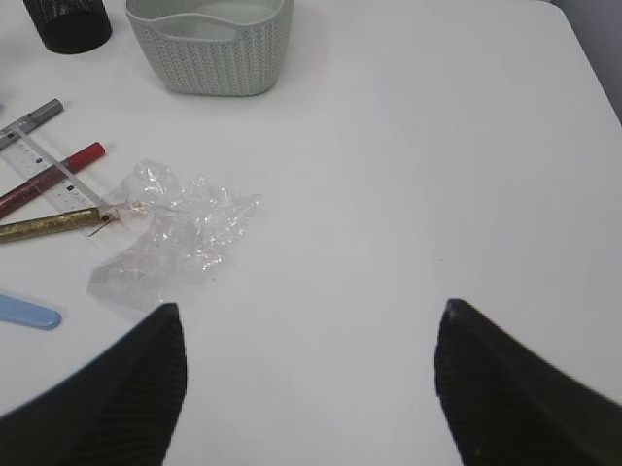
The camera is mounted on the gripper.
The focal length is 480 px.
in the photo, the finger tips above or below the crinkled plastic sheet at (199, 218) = below
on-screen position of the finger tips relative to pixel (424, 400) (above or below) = above
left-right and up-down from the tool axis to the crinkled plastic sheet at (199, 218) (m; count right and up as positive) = [-0.089, -0.100]
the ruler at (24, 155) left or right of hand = left
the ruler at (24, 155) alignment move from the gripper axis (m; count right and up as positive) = [-0.258, -0.061]
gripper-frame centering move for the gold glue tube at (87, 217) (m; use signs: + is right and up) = [-0.178, -0.093]
